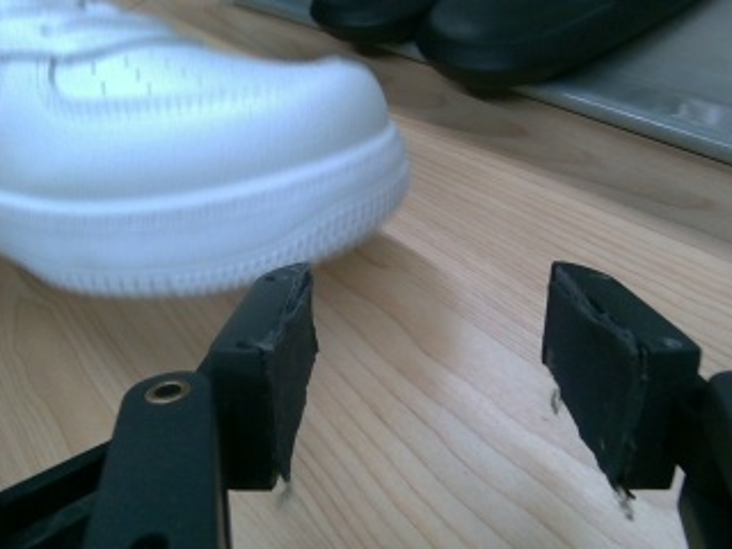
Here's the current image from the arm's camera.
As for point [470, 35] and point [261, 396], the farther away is point [470, 35].
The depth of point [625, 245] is 18cm.
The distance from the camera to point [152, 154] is 13cm.
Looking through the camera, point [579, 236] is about 19cm away.
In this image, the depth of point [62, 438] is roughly 21cm.
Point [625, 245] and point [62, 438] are 24cm apart.
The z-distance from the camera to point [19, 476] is 20cm.
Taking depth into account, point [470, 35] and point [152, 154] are 16cm apart.
